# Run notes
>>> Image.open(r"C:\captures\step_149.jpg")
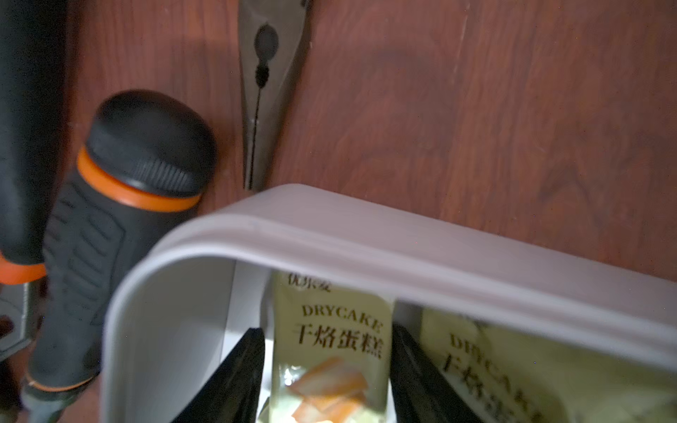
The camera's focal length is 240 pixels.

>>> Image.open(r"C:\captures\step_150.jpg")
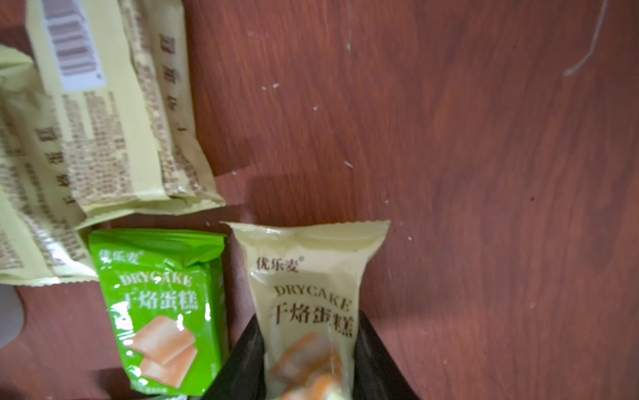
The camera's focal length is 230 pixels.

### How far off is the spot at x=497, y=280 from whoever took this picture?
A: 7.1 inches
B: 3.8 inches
B: 3.8 inches

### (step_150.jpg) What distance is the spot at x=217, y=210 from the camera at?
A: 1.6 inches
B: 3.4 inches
B: 3.4 inches

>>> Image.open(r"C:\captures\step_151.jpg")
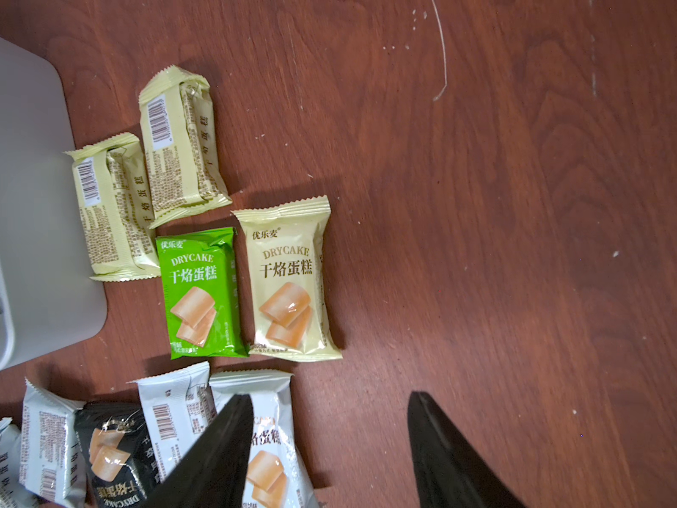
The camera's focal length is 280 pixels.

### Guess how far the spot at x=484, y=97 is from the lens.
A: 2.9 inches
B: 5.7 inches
B: 5.7 inches

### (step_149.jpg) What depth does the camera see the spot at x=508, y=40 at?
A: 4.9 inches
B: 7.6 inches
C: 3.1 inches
C: 3.1 inches

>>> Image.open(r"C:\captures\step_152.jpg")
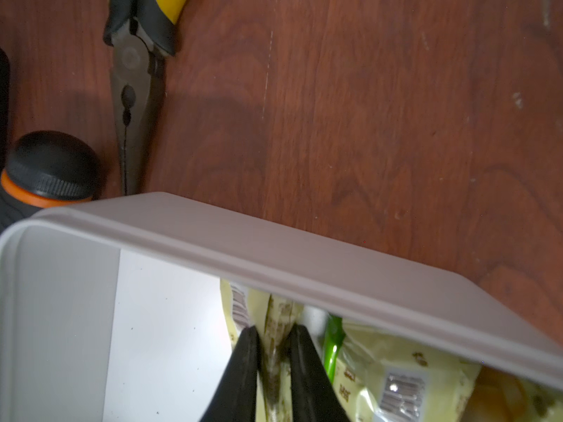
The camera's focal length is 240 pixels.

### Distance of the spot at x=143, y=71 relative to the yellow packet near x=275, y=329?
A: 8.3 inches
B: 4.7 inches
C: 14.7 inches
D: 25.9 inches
B: 4.7 inches

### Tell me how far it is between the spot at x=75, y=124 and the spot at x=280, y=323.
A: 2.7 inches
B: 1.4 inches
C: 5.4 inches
C: 5.4 inches

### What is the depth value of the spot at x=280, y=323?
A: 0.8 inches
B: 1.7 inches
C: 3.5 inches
C: 3.5 inches

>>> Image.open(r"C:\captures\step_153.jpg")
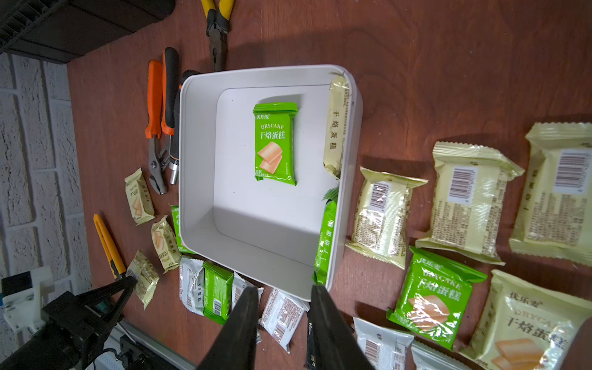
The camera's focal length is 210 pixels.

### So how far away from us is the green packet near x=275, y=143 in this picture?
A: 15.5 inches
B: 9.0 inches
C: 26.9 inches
B: 9.0 inches

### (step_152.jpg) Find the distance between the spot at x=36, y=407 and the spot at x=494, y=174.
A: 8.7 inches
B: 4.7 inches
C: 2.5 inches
A: 8.7 inches

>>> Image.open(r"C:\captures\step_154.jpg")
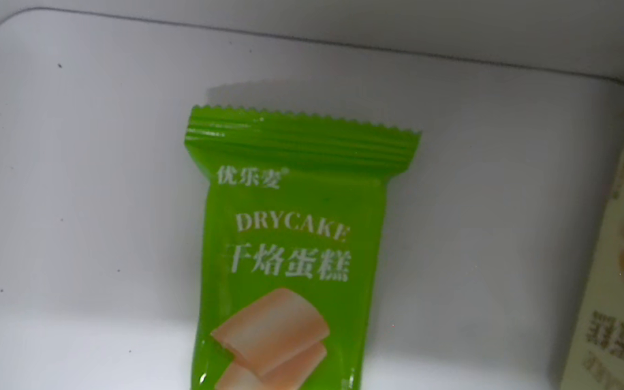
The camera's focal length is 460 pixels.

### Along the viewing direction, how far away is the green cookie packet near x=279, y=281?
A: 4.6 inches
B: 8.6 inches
A: 4.6 inches

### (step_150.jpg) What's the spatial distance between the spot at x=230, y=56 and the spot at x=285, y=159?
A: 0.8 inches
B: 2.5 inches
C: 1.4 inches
C: 1.4 inches

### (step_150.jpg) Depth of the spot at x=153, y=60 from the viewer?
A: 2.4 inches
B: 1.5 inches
A: 2.4 inches

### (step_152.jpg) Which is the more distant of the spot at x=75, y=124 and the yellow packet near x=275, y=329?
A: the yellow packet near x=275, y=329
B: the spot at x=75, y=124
B: the spot at x=75, y=124

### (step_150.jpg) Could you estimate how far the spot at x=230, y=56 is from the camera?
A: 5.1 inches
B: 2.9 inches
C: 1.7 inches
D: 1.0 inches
B: 2.9 inches

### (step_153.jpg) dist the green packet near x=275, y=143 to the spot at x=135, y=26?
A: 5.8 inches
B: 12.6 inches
B: 12.6 inches

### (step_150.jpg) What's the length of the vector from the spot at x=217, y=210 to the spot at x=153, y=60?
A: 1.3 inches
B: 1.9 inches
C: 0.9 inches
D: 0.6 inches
B: 1.9 inches

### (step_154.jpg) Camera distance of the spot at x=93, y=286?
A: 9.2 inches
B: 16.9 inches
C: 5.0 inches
C: 5.0 inches

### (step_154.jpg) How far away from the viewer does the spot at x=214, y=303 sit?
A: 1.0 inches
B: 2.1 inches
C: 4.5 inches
C: 4.5 inches

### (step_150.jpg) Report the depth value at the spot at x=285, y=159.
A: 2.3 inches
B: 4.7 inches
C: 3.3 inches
C: 3.3 inches

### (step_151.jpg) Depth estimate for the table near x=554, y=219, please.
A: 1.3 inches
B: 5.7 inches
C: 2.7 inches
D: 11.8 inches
B: 5.7 inches

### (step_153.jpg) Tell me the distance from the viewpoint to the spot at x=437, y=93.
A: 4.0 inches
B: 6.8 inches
B: 6.8 inches

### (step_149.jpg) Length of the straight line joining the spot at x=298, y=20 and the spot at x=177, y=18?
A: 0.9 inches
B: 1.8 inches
B: 1.8 inches

